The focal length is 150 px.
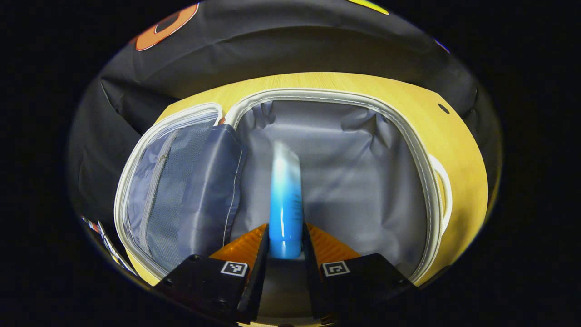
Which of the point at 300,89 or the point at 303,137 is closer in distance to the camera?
the point at 300,89

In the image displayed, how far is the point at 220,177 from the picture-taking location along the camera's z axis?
0.369 ft

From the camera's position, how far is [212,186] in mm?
102

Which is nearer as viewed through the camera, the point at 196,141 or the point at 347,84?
the point at 196,141

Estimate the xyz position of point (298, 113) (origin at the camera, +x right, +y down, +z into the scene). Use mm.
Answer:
(11, -78, 182)

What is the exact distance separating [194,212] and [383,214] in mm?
192

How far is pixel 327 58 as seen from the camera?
0.256 meters

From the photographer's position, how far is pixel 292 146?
0.186 m

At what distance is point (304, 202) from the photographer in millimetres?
155

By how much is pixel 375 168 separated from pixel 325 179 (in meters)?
0.072

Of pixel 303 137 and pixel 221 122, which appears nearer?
pixel 221 122

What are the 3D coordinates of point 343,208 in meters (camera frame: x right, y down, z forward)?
(0.061, 0.056, 0.148)

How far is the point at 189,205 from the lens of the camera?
8.9 centimetres

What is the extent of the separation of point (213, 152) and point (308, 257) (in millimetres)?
121

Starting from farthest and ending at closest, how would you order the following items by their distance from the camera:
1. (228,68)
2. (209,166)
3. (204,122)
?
(228,68), (204,122), (209,166)

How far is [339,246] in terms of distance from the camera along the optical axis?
0.088 metres

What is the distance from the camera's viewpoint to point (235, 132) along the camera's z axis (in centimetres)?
13.8

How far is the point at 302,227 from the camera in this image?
129mm

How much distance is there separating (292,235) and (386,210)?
0.381 ft

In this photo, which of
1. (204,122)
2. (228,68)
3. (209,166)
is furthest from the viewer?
(228,68)

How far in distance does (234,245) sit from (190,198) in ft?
0.178

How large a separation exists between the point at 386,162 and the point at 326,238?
0.430ft

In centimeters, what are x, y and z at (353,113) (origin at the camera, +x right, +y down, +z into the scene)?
(8.4, -7.7, 16.6)
